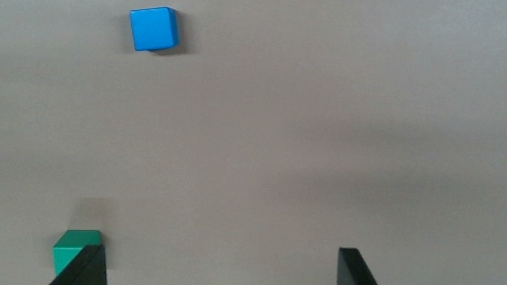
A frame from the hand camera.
How far is the blue block located at (154, 31) from the tool's pointing line, up or down, in the wrist camera image? Reply in plain English. -> To bring the jaws onto the blue block located at (154, 31) vertically in the wrist view, the gripper should travel 12.3 cm up.
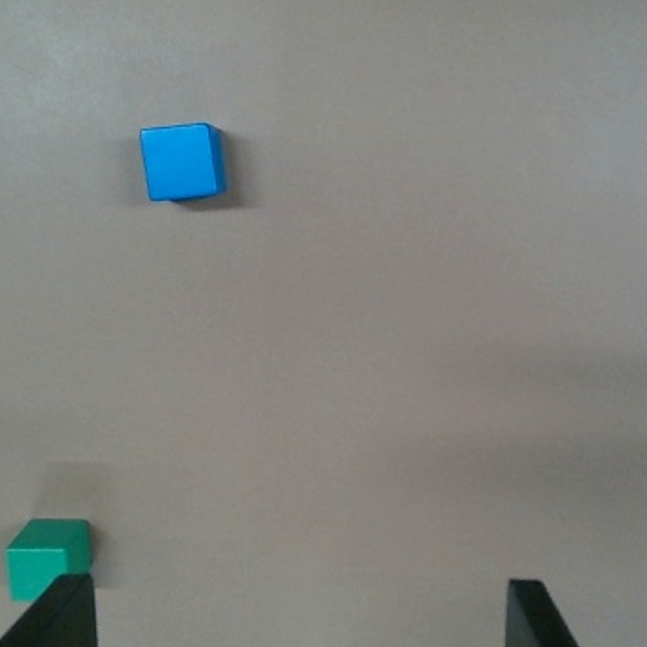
How far is the blue block located at (182, 156) from the tool's pointing line, up or down, in the wrist camera image? Reply in plain English. -> To bring the jaws onto the blue block located at (182, 156) vertically in the wrist view, the gripper should travel 14.9 cm up.
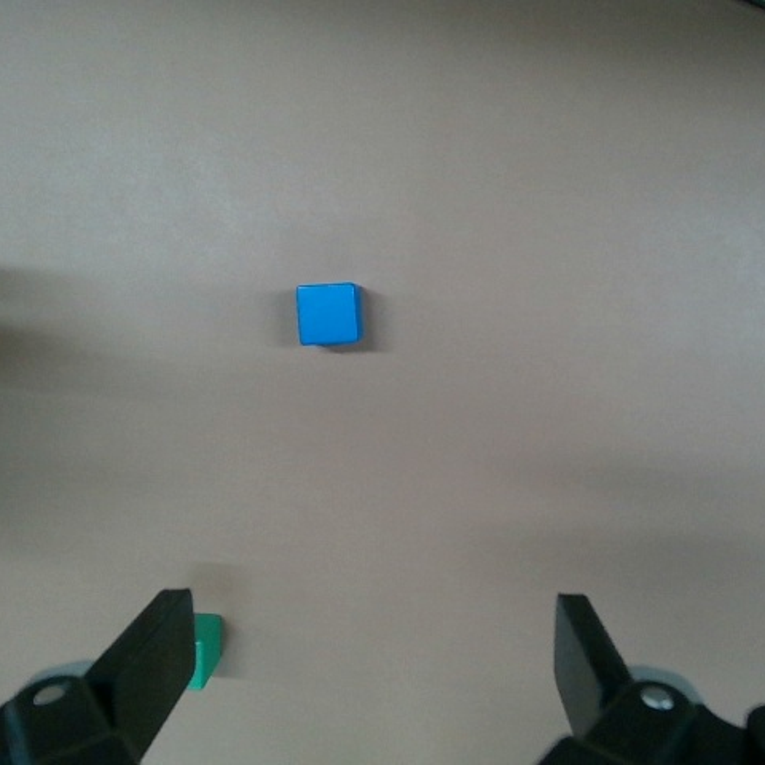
How far is the blue block located at (327, 306) from the tool's pointing line, up or down, in the wrist camera image? Reply in plain English. -> To bring the jaws onto the blue block located at (327, 306) vertically in the wrist view, the gripper should travel 8.3 cm up.
